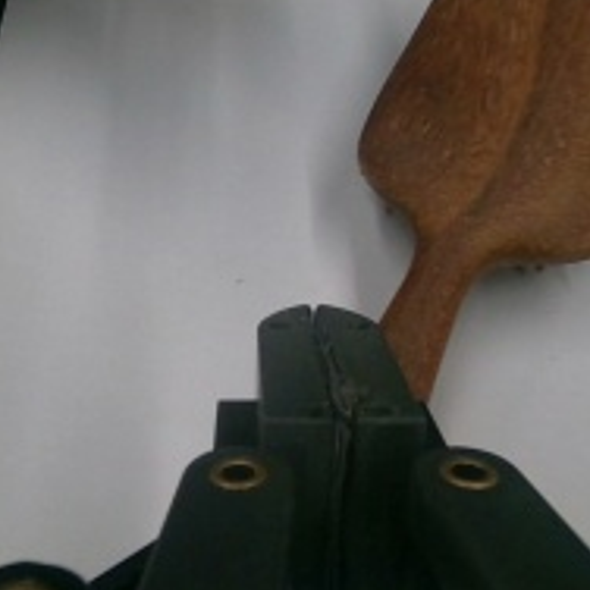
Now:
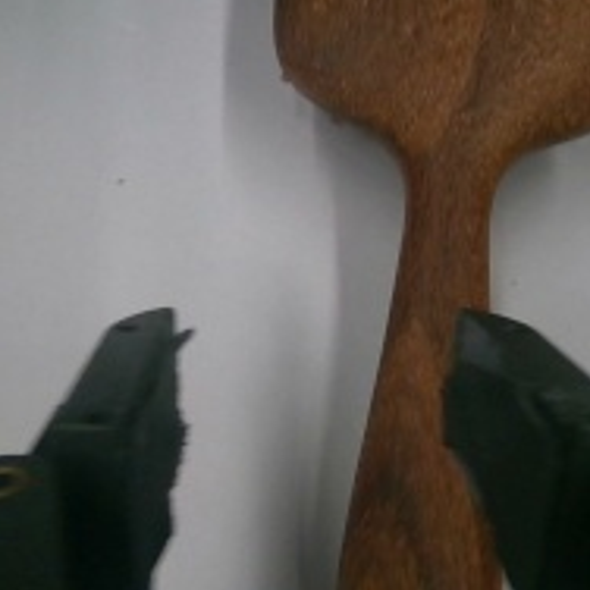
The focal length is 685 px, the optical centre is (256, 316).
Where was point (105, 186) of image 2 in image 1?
[225, 284]
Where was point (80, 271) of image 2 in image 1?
[209, 348]
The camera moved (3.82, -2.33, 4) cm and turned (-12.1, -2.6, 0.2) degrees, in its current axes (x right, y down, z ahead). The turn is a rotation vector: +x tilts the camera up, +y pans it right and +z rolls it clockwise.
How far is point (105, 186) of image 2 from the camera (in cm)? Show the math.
Same point in image 1: (225, 284)
Lens distortion: small
Corrected for the turn = (225, 284) rotated by (12.1, 2.6, -0.2) degrees = (255, 135)
Disparity in x = 255 - 105 = 150 px
Pixels from centre = 255 - 256 = -1 px
Depth = (focal length * move right - pixels from centre * move ahead) / disparity = (685 * 3.82 - (-1) * 4) / 150 = (2616.7 - (-4)) / 150 = 2620.7 / 150 = 17.5 cm
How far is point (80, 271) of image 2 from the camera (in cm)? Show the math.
Same point in image 1: (209, 348)
Lens distortion: small
Corrected for the turn = (209, 348) rotated by (12.1, 2.6, -0.2) degrees = (240, 202)
Disparity in x = 240 - 80 = 160 px
Pixels from centre = 240 - 256 = -16 px
Depth = (focal length * move right - pixels from centre * move ahead) / disparity = (685 * 3.82 - (-16) * 4) / 160 = (2616.7 - (-64)) / 160 = 2680.7 / 160 = 16.8 cm
